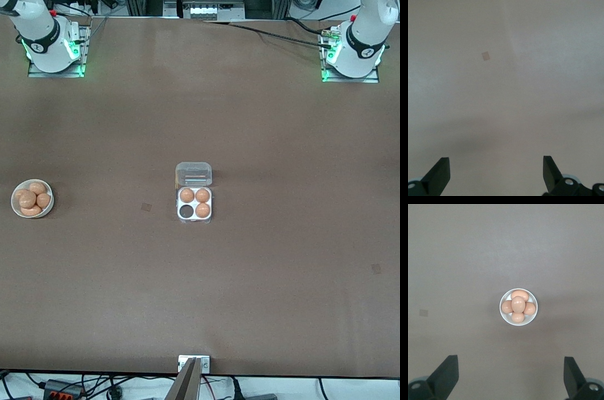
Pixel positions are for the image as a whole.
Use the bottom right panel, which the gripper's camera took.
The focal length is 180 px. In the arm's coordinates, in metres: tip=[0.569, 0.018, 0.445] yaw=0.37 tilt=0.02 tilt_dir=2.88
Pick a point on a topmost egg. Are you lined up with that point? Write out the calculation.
Topmost egg: at (518, 303)
Where the gripper would land: (522, 301)
Gap right in the image: about -0.013 m
Gap up in the image: about -0.006 m
Image right, in the arm's axes = (cos(yaw), sin(yaw)) = (cos(0.37), sin(0.37)) = (0.932, 0.362)
Image up, in the arm's axes = (-sin(yaw), cos(yaw)) = (-0.362, 0.932)
Move = gap right * image right + gap up * image up = -0.013 * (0.932, 0.362) + (-0.006) * (-0.362, 0.932) = (-0.010, -0.010) m
Goal = tip + move = (0.569, 0.018) + (-0.010, -0.010) = (0.559, 0.008) m
Distance to move = sqrt((-0.010)^2 + (-0.010)^2) = 0.014 m
Lined up (within 0.02 m)? 0.014 < 0.02, so yes
